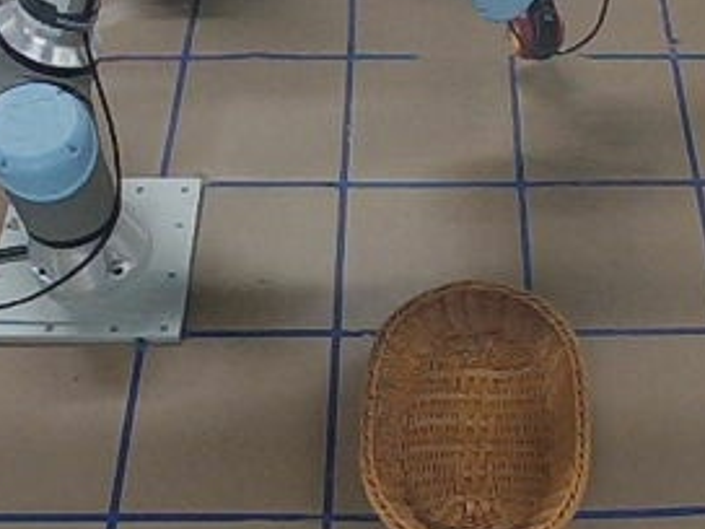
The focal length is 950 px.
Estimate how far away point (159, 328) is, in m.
1.179
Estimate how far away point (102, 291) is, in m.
1.186
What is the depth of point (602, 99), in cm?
137.5
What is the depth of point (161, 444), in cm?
111.1
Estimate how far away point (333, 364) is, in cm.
115.5
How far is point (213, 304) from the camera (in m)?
1.205
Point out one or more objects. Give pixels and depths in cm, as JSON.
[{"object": "wicker basket", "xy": [478, 426], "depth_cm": 109.2}]
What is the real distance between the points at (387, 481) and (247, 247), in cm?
40.9
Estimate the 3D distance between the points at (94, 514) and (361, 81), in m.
0.727
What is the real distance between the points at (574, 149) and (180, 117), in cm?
56.1
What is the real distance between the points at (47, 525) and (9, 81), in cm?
50.2
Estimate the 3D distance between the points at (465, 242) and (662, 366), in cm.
30.4
